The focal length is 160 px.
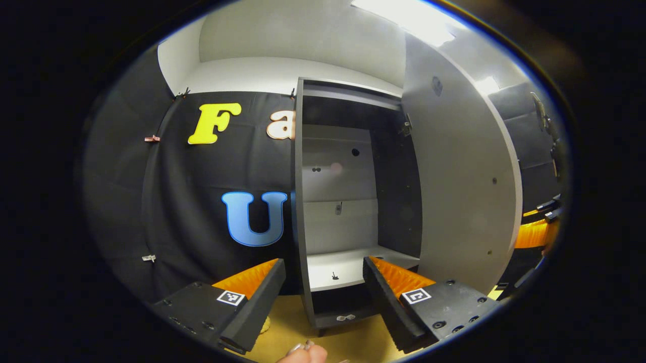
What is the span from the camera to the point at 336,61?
131.0 cm

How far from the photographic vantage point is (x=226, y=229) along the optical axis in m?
0.651

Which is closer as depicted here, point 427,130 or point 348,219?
point 427,130

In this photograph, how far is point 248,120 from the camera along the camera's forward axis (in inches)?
30.91

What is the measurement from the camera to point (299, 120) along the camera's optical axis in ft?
1.152

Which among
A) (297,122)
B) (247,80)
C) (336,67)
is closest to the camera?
(297,122)

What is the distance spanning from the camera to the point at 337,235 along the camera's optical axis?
631 millimetres

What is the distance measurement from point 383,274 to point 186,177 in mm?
896

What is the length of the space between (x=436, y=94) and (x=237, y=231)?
0.982m

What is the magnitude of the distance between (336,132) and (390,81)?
159.4 centimetres

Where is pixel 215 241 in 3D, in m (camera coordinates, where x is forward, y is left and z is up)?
(0.620, 0.519, -0.323)

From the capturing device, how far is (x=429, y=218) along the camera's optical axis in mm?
382

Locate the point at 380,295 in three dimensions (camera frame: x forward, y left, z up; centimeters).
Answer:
(8.1, -4.1, -8.9)

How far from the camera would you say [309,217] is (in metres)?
0.610

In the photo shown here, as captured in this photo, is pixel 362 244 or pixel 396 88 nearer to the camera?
pixel 362 244

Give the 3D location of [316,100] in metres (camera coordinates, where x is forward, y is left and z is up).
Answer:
(0.427, 0.014, 0.282)

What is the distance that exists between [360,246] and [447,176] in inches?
19.40

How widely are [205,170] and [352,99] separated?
742 millimetres

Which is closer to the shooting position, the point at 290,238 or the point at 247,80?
the point at 290,238

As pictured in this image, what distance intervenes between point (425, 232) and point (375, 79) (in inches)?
71.82

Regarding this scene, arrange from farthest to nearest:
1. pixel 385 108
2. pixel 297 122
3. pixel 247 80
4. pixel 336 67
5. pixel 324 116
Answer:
1. pixel 336 67
2. pixel 247 80
3. pixel 324 116
4. pixel 385 108
5. pixel 297 122

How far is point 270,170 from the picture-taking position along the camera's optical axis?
780mm

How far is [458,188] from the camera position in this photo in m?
0.291
